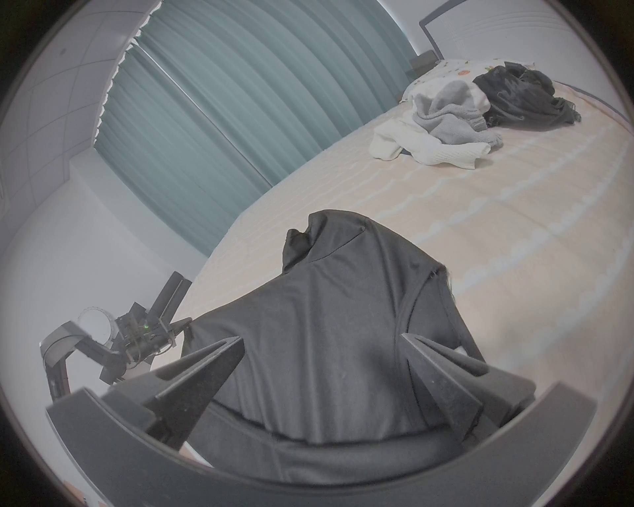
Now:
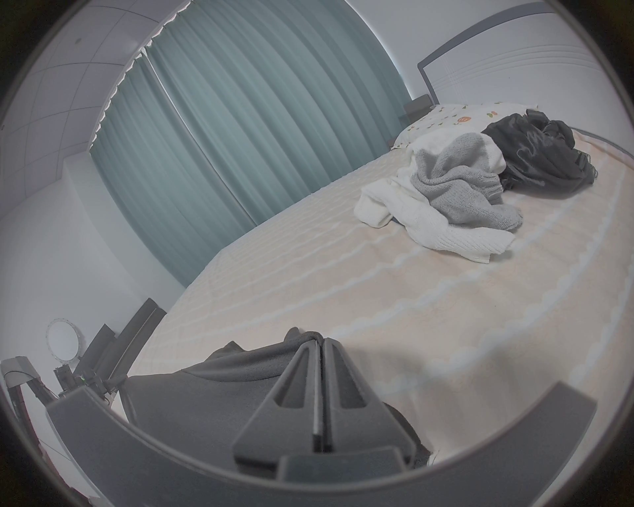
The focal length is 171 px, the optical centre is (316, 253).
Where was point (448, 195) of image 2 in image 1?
[441, 125]
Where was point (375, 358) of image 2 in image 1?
[395, 229]
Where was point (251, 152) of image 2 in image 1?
[261, 117]
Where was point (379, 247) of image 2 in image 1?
[392, 171]
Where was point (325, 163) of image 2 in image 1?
[336, 122]
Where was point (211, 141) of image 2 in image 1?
[220, 111]
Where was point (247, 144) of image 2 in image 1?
[256, 110]
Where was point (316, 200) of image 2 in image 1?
[331, 154]
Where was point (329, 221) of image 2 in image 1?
[347, 164]
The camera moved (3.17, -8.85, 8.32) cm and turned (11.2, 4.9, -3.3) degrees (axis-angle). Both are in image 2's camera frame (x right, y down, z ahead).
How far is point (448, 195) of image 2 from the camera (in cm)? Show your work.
Match in image 1: (441, 125)
Lens distortion: too large to triangulate
Depth by eye ≈ 19.6 cm
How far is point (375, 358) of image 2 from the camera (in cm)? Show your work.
Match in image 1: (395, 229)
Lens distortion: too large to triangulate
Depth by eye ≈ 15.1 cm
